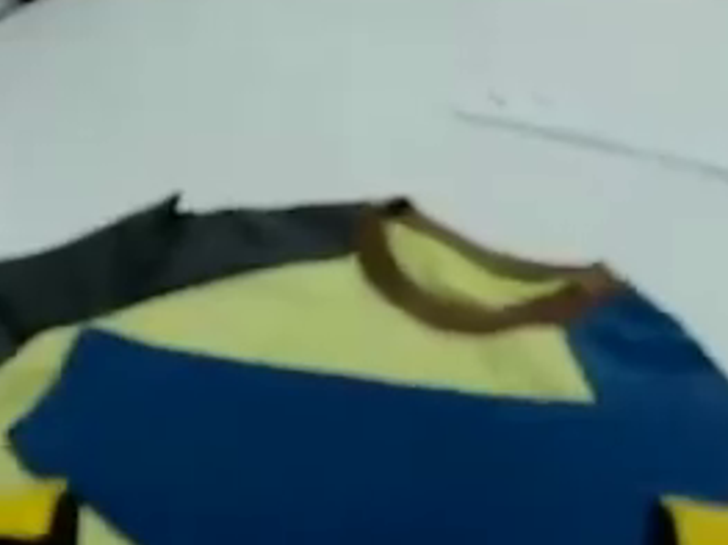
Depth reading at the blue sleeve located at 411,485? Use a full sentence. Relative to the camera, the blue sleeve located at 411,485 sits at a depth of 21 centimeters.
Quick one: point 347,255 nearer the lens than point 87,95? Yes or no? Yes.
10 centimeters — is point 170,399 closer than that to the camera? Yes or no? No.
